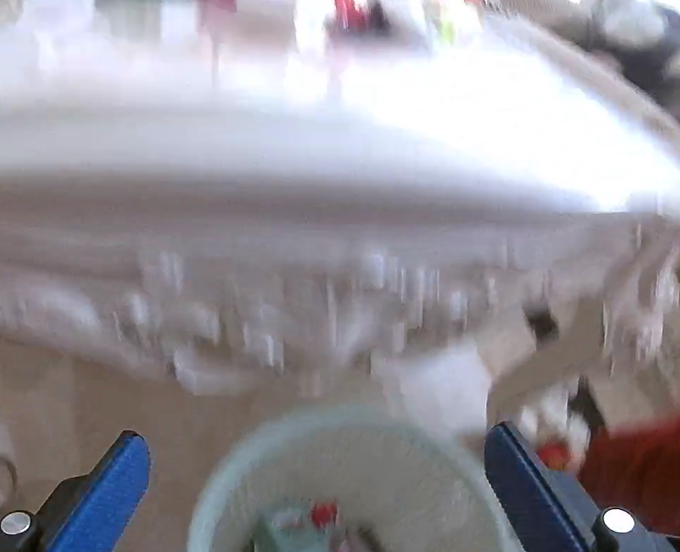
Of the point at x=201, y=471 and the point at x=535, y=497, which sits deeper in the scene?
=> Probably the point at x=201, y=471.
Quick one: depth of the point at x=244, y=450, in centimeters?
=> The point at x=244, y=450 sits about 29.8 cm away.
Determine the distance from the point at x=650, y=94 to the point at x=535, y=497. Use centimeters.
=> They're about 163.7 cm apart.
Out of the point at x=572, y=1 and the point at x=30, y=388, which is closer in?
=> It's the point at x=30, y=388.
Looking at this photo, what's the depth of the point at x=650, y=94, in centimeters?
=> Close to 112.1 cm.
Distance of the point at x=580, y=464 from the lens, in centimeters?
=> Its depth is about 41.9 cm.
What distance separates the point at x=30, y=388 from the point at x=201, y=471, in centimeters?
=> My estimate is 28.6 cm.
